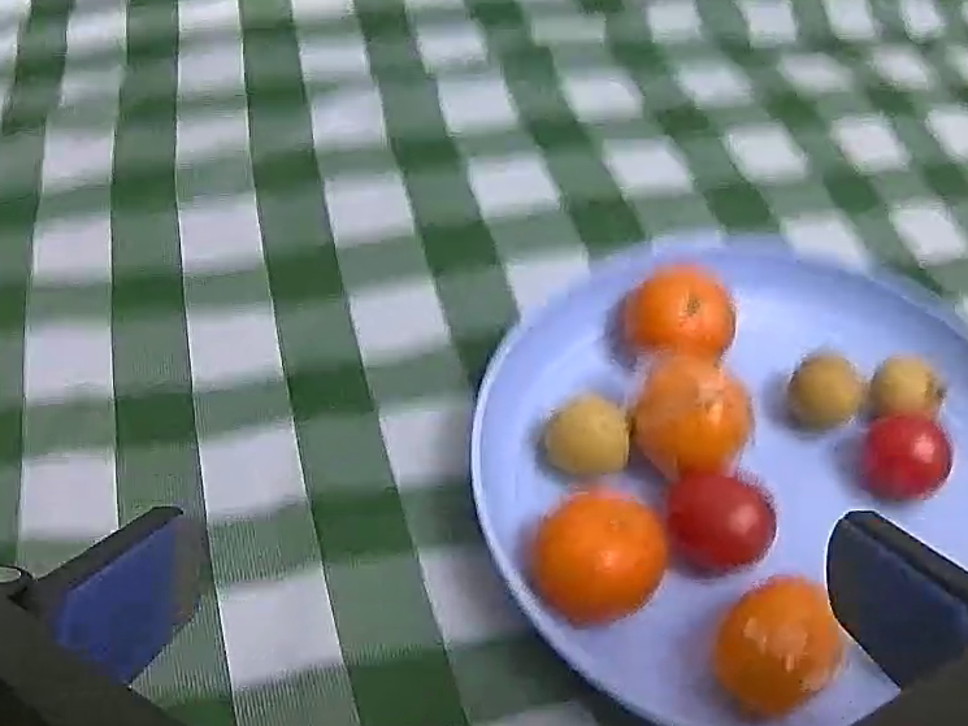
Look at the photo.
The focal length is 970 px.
Question: To approach the red fruit at pixel (724, 522), should a gripper at the image's centre head left or right in the picture?
Answer: Right

Question: Which half of a mirrored copy of this photo contains the red fruit at pixel (724, 522), left or right?
Answer: Left

